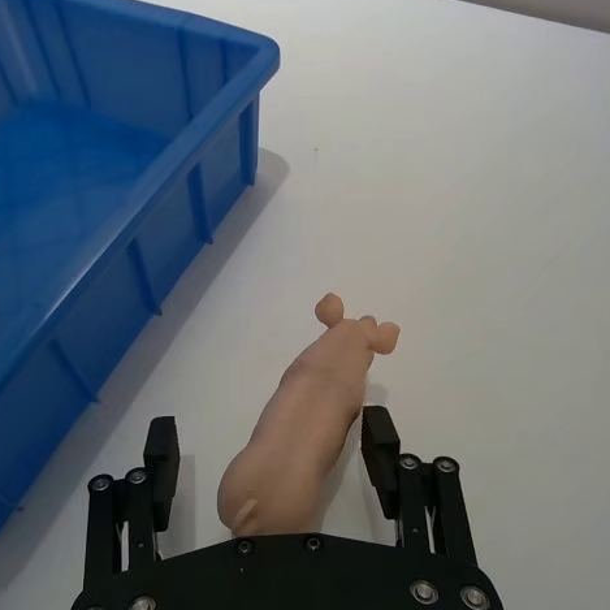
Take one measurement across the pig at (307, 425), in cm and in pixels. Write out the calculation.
Real span ~ 2.7 cm
Edges: (266, 406), (345, 442)
Apparent span = sqrt((345 - 266)**2 + (442 - 406)**2) = 87 px
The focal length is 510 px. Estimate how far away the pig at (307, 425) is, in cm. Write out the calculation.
Depth = focal length * real span / apparent span = 510 * 2.7 / 87 = 15.8 cm
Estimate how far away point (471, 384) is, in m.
0.211
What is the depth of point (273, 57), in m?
0.228
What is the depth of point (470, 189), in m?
0.278
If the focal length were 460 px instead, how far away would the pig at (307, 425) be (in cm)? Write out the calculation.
Depth = focal length * real span / apparent span = 460 * 2.7 / 87 = 14.3 cm
